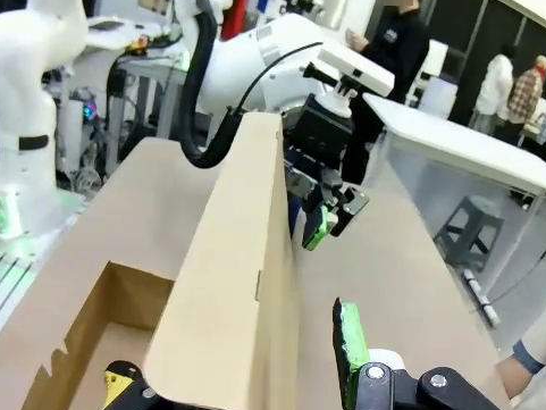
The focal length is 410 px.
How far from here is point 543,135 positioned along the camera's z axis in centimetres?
360.6

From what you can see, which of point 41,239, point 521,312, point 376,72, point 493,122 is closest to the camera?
point 376,72

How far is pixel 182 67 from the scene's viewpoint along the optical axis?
1933mm

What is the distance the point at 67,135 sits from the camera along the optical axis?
2.026m

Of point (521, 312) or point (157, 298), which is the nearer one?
point (157, 298)

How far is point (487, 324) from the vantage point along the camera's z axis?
6.385 feet

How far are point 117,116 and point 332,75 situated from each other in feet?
6.468

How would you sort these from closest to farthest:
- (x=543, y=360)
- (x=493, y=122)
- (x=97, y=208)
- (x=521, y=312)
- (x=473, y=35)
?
(x=543, y=360) < (x=97, y=208) < (x=521, y=312) < (x=493, y=122) < (x=473, y=35)

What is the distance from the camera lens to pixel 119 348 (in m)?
0.378

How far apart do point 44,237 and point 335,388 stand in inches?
22.12

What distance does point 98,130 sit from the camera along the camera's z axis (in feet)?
7.478

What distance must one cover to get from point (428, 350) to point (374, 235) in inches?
10.42

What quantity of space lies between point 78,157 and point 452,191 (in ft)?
10.714

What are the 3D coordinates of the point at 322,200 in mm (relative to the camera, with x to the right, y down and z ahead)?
(42, -4, 350)

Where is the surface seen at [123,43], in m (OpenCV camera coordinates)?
(-0.820, -0.875, 2.031)

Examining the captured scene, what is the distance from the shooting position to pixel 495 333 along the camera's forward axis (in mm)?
1894

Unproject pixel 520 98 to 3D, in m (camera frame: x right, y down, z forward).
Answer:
(2.954, -1.290, 4.211)

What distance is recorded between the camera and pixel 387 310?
1.761ft

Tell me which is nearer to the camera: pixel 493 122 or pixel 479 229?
pixel 479 229

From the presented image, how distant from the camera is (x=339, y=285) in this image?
1.845 feet

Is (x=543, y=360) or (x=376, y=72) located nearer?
(x=376, y=72)

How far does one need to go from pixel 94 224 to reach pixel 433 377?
522 millimetres

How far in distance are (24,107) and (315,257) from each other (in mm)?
506
